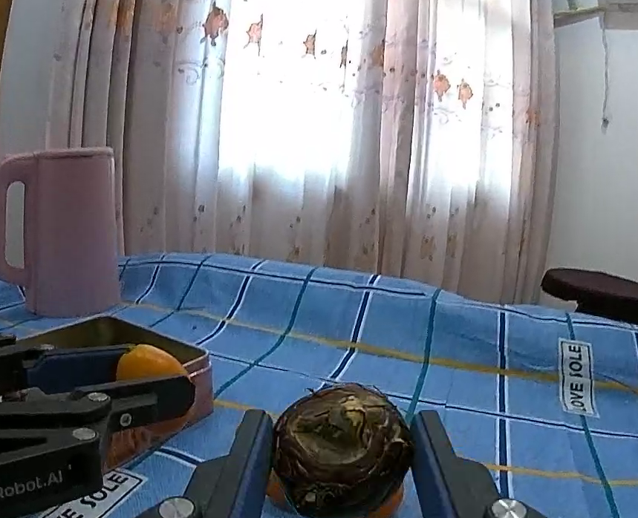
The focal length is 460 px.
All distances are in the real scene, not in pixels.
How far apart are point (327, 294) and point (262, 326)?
81 mm

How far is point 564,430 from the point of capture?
310mm

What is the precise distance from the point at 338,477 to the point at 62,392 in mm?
132

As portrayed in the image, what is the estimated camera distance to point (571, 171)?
7.459ft

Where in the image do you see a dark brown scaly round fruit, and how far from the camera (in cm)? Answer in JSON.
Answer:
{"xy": [342, 462], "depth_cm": 10.1}

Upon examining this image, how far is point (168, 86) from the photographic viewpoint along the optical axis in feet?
3.65

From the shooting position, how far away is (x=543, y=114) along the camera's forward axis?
2166mm

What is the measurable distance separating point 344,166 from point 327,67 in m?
0.35

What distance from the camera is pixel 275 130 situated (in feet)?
4.51

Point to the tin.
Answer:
(155, 345)

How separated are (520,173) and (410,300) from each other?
193.3 centimetres

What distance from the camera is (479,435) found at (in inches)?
12.10

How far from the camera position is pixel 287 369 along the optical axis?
41.3 centimetres

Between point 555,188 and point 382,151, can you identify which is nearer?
point 382,151

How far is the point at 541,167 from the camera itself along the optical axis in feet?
7.26

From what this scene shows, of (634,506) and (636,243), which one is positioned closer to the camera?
(634,506)

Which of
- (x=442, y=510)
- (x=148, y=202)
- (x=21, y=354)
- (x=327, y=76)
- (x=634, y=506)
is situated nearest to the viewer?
(x=442, y=510)

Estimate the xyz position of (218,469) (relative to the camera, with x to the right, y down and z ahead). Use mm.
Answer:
(-22, 45, 90)

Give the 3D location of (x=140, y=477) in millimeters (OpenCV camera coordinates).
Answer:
(-111, 130, 240)
